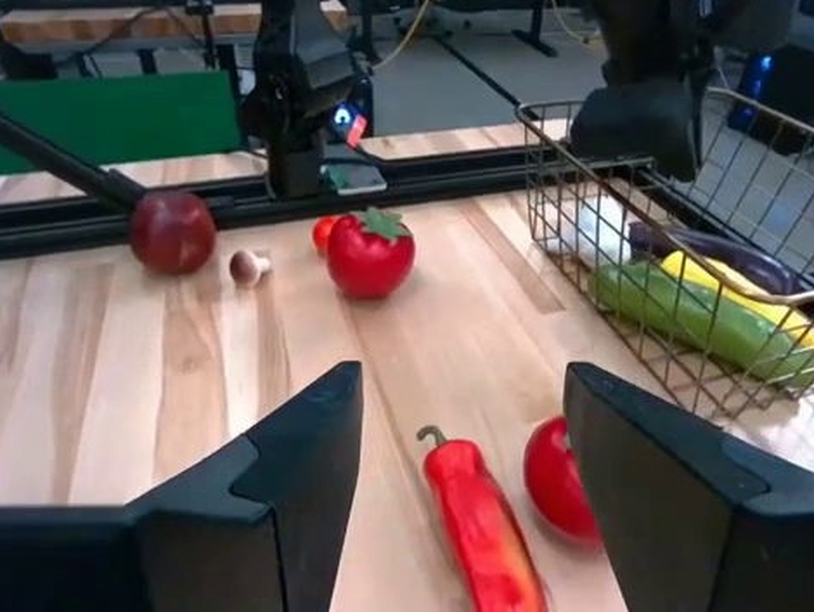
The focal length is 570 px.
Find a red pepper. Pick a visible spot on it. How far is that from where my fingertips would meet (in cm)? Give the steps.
Where the fingertips would meet: at (478, 391), depth: about 10.9 cm
Red pepper: at (478, 519), depth: about 26.8 cm
Forward = object depth - fingertip depth = 26.8 - 10.9 = 15.9 cm
Right of the fingertips: about 1.6 cm
Down from the fingertips: about 8.8 cm
Distance = sqrt(forward^2 + right^2 + down^2) = sqrt(15.9^2 + 1.6^2 + 8.8^2) = 18.2 cm
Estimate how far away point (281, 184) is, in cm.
54.3
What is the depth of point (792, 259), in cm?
48.2
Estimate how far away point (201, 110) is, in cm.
125.1
